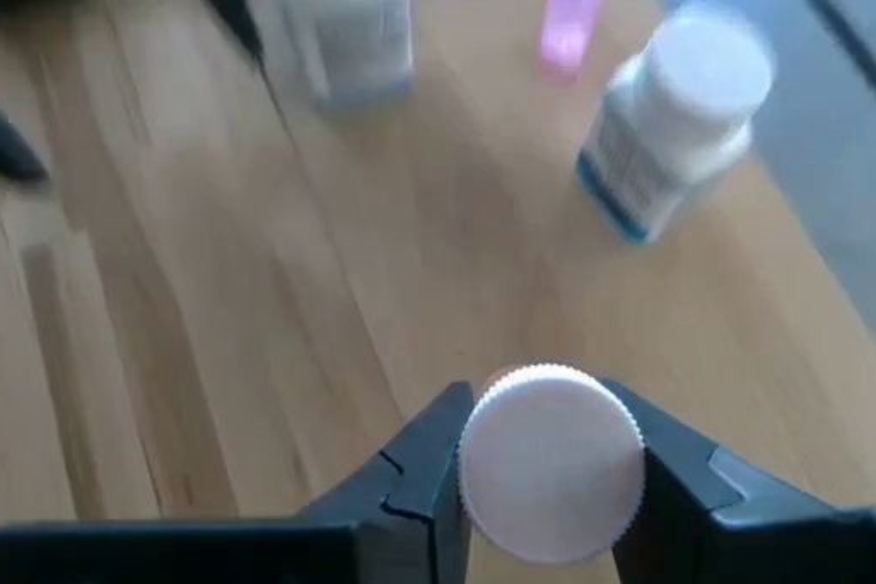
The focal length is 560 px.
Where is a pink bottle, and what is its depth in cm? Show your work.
Pixel: (566, 53)
Opposite edges: (544, 30), (589, 38)
Span in the image = √((589 - 544)² + (38 - 30)²) = 46 px
Real span ≈ 2.0 cm
Depth = focal length · real span / span in the image = 560 · 2.0 / 46 = 24.3 cm
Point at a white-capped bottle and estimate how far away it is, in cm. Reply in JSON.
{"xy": [687, 91], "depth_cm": 16.7}
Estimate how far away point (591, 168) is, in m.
0.228
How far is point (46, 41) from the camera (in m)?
0.419
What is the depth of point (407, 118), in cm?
25.0
